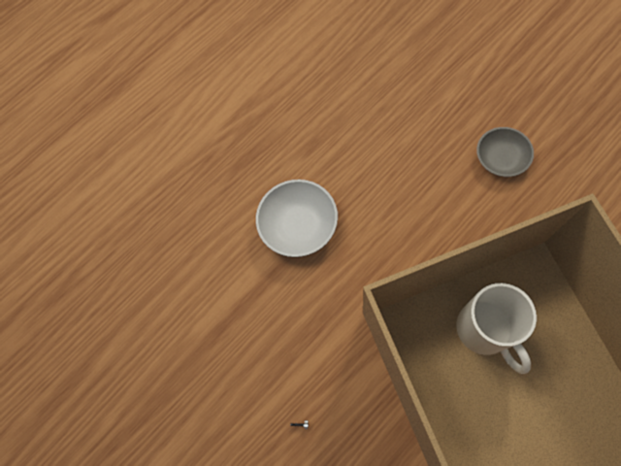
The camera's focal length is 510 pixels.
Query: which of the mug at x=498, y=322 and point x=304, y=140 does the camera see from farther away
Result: point x=304, y=140
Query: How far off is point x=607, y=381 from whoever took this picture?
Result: about 27.8 in
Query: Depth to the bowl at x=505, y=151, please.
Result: about 32.6 in
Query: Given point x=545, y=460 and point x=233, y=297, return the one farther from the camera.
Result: point x=233, y=297
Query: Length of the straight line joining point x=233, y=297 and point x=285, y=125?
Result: about 12.1 in
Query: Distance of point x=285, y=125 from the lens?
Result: about 34.8 in
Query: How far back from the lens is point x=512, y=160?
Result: about 32.4 in
